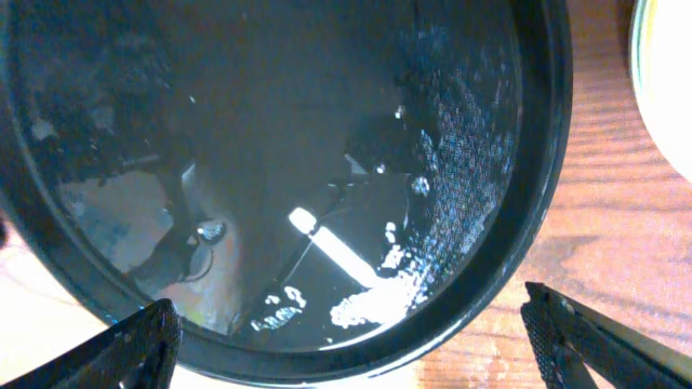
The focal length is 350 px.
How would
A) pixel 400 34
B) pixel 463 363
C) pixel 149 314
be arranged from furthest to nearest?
pixel 463 363, pixel 400 34, pixel 149 314

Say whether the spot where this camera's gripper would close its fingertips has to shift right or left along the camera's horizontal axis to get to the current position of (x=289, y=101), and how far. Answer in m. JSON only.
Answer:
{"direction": "left", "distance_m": 0.030}

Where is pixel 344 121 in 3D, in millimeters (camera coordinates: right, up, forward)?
(1, 40, 198)

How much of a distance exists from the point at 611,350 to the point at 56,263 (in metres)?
0.324

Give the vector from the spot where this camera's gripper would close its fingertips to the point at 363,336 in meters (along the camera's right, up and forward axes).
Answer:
(0.014, -0.063, 0.143)

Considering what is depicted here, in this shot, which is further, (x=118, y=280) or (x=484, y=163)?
(x=118, y=280)

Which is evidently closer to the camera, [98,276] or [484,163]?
[484,163]

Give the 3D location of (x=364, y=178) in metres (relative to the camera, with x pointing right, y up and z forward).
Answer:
(0.013, 0.008, 0.206)

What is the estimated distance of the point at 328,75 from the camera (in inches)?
7.57

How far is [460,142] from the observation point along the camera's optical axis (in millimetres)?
189

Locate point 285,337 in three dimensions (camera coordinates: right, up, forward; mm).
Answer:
(-41, -104, 251)

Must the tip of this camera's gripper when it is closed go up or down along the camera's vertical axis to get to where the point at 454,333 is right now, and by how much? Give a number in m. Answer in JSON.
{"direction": "down", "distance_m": 0.048}

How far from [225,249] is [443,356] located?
166mm

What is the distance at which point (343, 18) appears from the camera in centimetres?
18.2

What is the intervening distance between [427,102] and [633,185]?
0.384 feet

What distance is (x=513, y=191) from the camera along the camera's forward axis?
0.616 ft

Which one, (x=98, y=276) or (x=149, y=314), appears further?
(x=98, y=276)

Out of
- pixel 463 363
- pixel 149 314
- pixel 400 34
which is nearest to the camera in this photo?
pixel 149 314

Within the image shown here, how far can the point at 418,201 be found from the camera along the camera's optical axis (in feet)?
0.668

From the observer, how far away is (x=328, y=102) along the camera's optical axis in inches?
7.75

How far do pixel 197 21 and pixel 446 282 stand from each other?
211mm

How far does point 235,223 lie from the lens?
0.233 metres

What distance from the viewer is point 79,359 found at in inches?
2.53

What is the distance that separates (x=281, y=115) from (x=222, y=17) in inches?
2.43

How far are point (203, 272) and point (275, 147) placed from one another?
0.110m

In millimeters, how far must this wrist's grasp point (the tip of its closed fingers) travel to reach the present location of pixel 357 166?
121

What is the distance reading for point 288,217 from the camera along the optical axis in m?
0.223
